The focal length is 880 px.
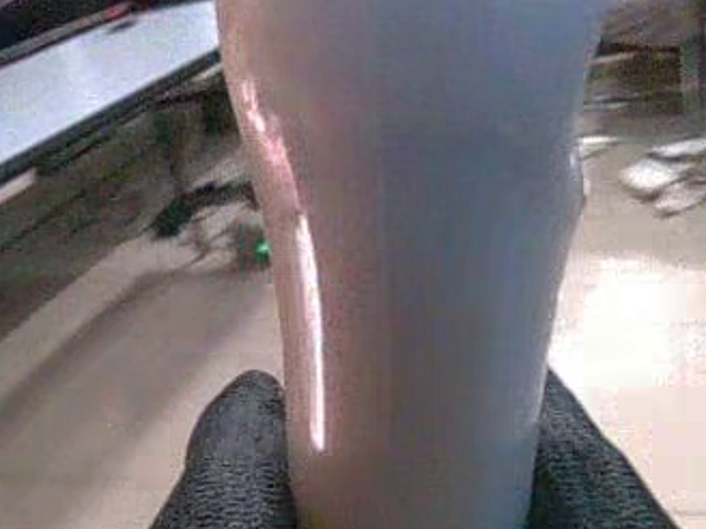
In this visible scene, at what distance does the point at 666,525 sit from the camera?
0.228 feet

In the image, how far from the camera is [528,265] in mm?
61

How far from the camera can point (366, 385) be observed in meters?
0.06

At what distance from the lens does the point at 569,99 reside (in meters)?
0.06

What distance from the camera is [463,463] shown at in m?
0.06

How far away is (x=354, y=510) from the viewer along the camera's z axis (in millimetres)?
64

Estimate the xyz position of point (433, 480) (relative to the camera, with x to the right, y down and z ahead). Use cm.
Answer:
(0.6, 1.6, 6.2)

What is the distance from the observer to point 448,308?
0.06m

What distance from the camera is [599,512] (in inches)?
2.74

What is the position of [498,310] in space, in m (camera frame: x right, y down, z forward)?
(0.010, 0.003, 0.060)

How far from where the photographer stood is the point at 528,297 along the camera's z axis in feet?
0.20

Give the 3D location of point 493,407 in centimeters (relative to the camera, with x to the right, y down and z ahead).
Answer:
(1.0, 1.0, 6.2)

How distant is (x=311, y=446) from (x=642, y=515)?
0.03m
